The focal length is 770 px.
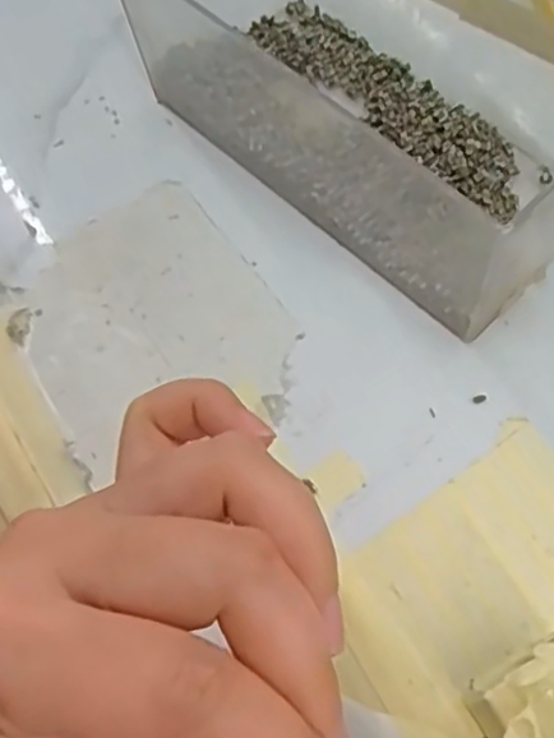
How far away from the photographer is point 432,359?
271 mm

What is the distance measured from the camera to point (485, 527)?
0.794 feet

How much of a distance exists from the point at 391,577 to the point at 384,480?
32mm

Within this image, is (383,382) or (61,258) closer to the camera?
(383,382)

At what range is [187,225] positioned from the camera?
0.31 meters

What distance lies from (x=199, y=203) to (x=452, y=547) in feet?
0.54

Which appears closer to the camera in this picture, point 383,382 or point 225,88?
point 383,382

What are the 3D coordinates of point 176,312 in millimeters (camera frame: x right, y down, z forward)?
(-36, -21, 287)

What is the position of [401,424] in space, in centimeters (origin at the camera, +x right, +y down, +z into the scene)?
(4.3, 1.9, 26.0)

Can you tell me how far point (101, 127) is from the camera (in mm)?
332

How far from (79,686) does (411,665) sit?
122 mm

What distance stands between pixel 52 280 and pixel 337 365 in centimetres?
11.3

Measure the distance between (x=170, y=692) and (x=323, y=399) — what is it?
148mm

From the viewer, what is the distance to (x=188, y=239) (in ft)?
0.99

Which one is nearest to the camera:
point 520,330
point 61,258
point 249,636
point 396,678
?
point 249,636

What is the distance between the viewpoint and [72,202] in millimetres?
314

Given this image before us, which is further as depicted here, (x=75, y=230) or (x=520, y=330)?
(x=75, y=230)

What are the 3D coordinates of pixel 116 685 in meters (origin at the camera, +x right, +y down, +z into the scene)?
(-0.027, 0.054, 0.133)

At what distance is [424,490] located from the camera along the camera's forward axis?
0.25 meters

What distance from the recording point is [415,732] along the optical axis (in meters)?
0.22

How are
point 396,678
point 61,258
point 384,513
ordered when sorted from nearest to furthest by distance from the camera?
point 396,678, point 384,513, point 61,258

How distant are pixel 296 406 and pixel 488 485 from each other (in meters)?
0.07

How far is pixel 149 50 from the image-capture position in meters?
0.32
